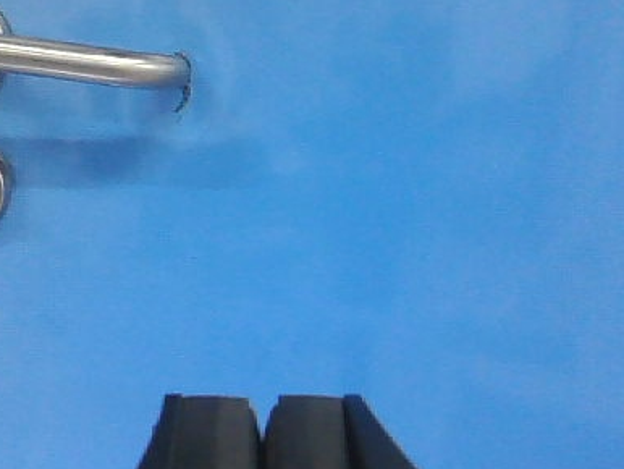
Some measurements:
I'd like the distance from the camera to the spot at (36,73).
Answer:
It's about 41.3 centimetres away.
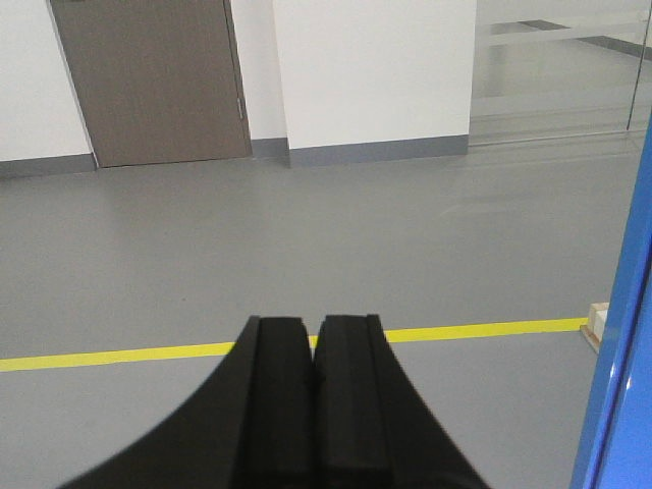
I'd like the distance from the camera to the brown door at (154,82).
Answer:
It's about 269.9 centimetres away.
